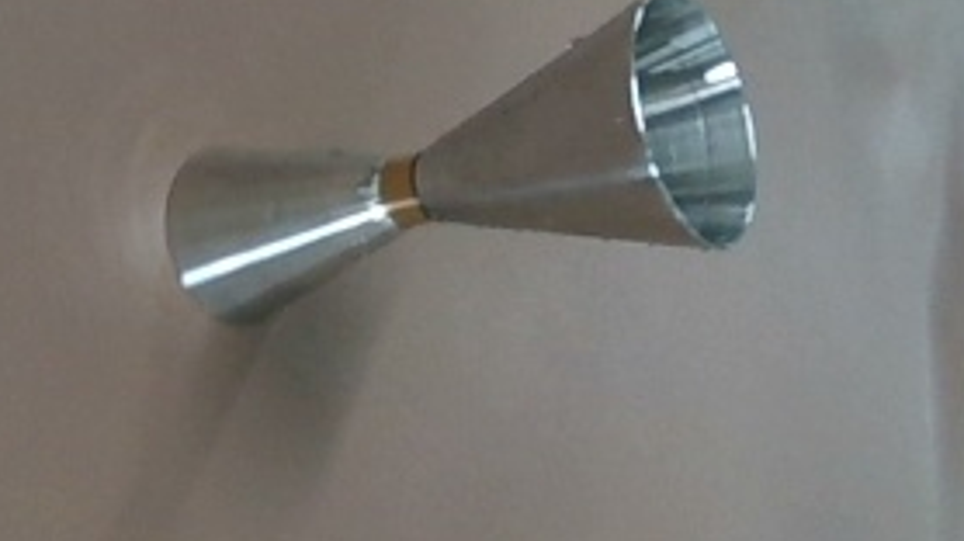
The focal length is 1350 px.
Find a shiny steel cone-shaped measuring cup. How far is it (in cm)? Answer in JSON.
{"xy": [629, 140], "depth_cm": 21.1}
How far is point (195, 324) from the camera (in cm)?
29.2
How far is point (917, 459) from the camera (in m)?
0.658
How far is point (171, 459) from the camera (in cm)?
27.9
